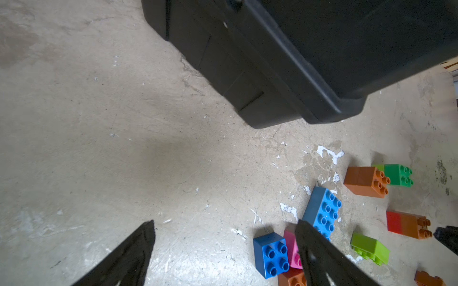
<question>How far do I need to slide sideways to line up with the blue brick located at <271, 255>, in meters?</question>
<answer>Right by 0.047 meters.</answer>
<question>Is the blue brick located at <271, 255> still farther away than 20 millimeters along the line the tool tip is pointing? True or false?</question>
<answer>True.</answer>
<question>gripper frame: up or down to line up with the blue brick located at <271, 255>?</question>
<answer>Down.</answer>
